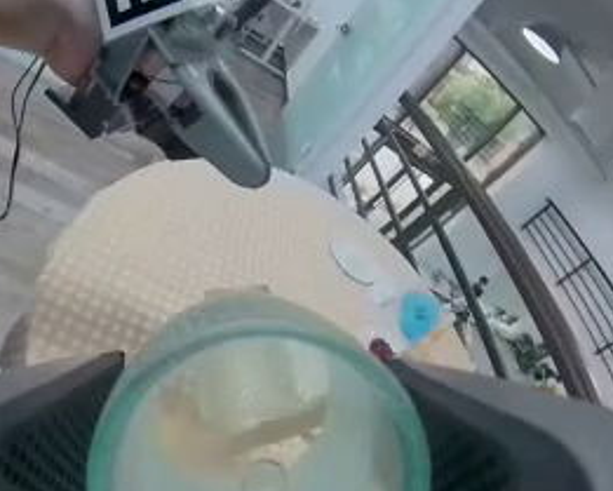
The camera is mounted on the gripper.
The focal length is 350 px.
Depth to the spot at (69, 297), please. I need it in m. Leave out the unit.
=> 0.41
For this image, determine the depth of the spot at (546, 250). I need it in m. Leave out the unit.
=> 6.67
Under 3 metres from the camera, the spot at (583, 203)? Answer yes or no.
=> no
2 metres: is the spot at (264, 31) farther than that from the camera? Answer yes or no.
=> yes
